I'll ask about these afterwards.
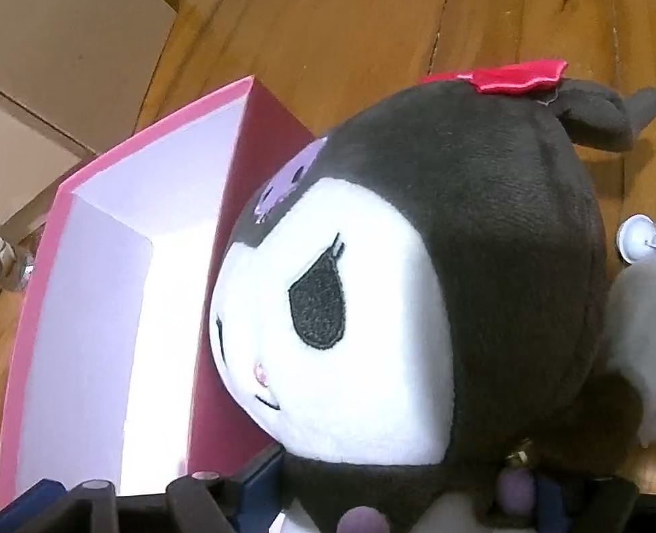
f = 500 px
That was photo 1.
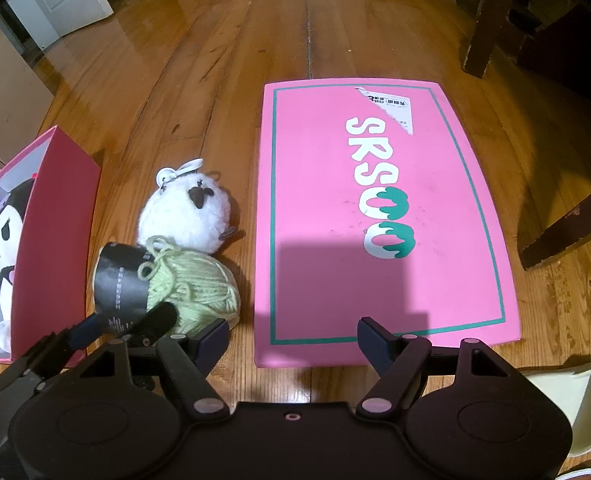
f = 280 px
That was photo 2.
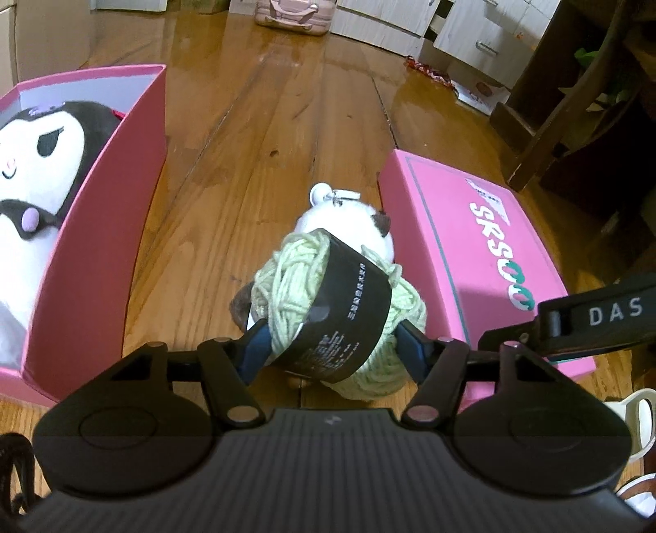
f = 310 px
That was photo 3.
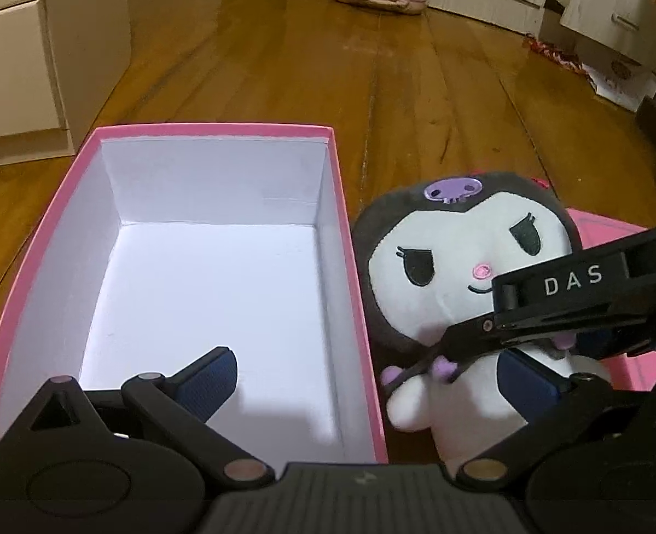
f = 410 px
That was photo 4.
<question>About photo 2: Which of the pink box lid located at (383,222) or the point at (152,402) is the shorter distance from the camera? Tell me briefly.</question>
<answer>That would be the point at (152,402).</answer>
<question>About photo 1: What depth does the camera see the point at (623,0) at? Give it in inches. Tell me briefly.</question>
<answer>10.4 inches.</answer>
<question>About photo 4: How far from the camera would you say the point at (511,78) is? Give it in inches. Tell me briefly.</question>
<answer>Looks like 27.8 inches.</answer>
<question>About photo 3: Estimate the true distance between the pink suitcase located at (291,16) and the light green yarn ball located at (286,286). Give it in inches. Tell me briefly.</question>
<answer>It comes to 39.0 inches.</answer>
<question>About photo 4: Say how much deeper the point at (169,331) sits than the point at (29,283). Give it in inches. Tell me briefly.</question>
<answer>Approximately 3.3 inches.</answer>
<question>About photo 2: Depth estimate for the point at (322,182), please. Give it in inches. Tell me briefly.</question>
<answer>Close to 8.5 inches.</answer>
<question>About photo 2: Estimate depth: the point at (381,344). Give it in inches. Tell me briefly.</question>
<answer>The depth is 3.9 inches.</answer>
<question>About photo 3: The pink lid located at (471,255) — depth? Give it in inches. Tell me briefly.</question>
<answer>The pink lid located at (471,255) sits about 9.7 inches away.</answer>
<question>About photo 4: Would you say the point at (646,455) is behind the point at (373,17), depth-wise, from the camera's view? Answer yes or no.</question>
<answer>No</answer>
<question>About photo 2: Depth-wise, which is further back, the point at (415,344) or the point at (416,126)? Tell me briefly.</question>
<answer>The farther one is the point at (416,126).</answer>
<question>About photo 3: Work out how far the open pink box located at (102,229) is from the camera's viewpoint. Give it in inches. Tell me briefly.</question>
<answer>It's about 5.1 inches away.</answer>
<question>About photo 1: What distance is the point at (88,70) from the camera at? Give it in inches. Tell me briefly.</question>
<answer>The point at (88,70) sits about 18.4 inches away.</answer>
